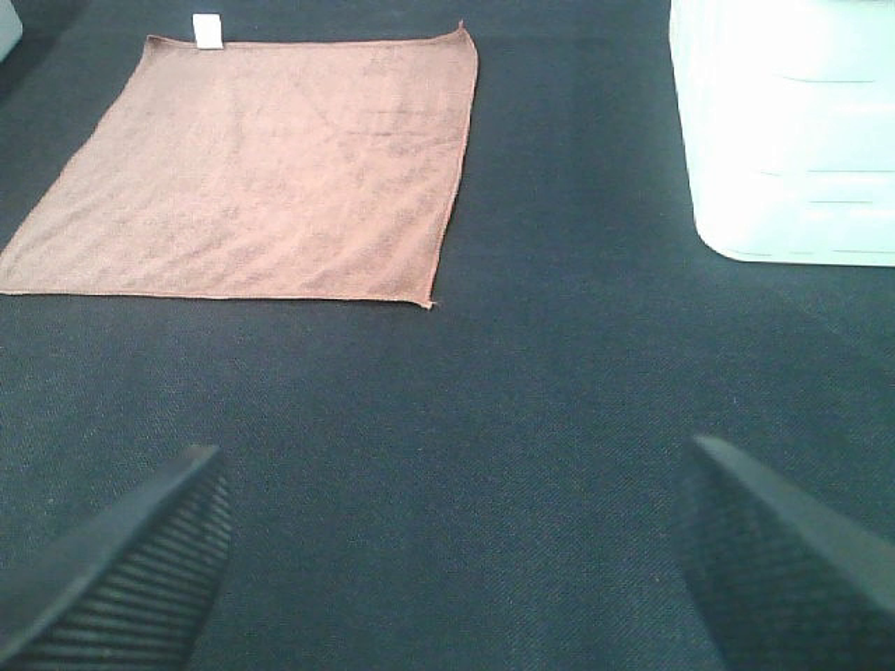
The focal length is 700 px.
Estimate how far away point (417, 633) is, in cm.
33.6
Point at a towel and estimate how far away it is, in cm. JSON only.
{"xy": [249, 168], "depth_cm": 56.9}
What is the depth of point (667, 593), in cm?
34.1
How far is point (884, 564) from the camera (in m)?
0.078
